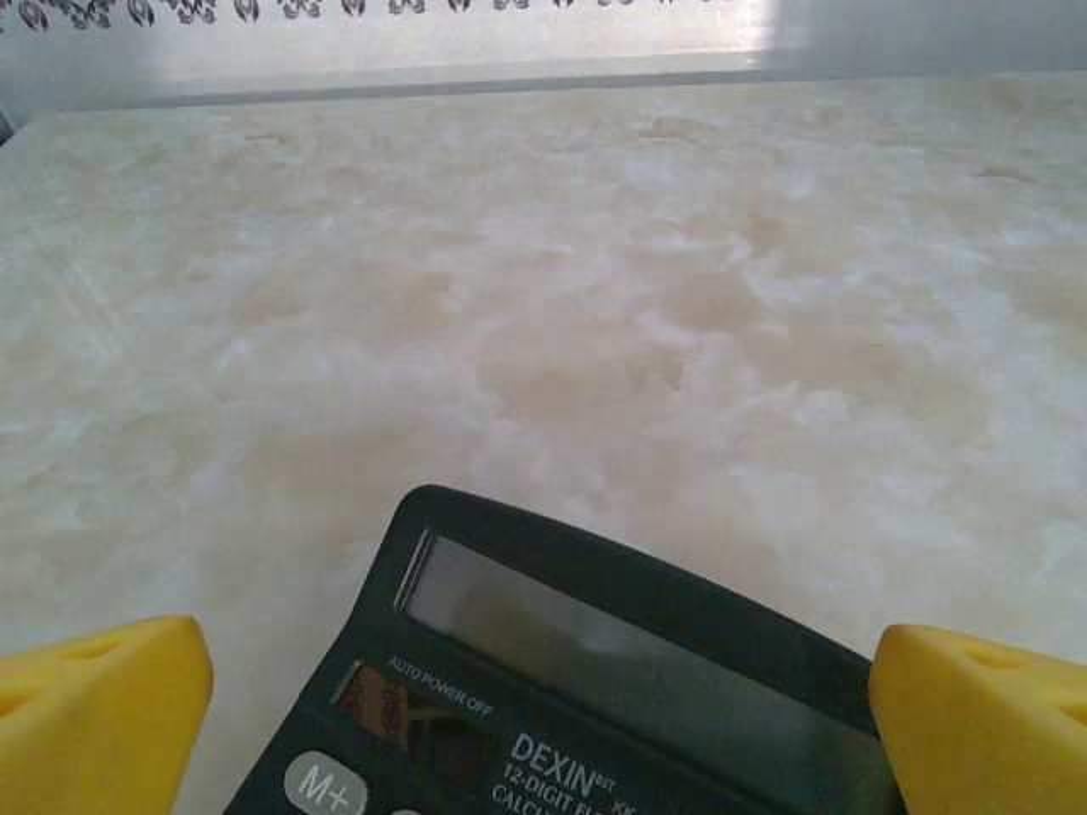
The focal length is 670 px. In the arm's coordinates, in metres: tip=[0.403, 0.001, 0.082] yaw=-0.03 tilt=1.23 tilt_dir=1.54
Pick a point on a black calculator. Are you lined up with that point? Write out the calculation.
Black calculator: pixel (522, 666)
Going straight down, the gripper lands at: (536, 754)
Gap right in the image: about -0.002 m
Gap up in the image: about 0.015 m
Image right, in the arm's axes = (cos(yaw), sin(yaw)) = (cos(-0.03), sin(-0.03)) = (1.000, -0.030)
Image up, in the arm's axes = (-sin(yaw), cos(yaw)) = (0.030, 1.000)
Move = gap right * image right + gap up * image up = -0.002 * (1.000, -0.030) + 0.015 * (0.030, 1.000) = (-0.002, 0.015) m
Target = tip + move = (0.403, 0.001) + (-0.002, 0.015) = (0.401, 0.016) m
Distance to move = sqrt((-0.002)^2 + 0.015^2) = 0.015 m
Lined up (within 0.02 m)? 0.015 < 0.02, so yes
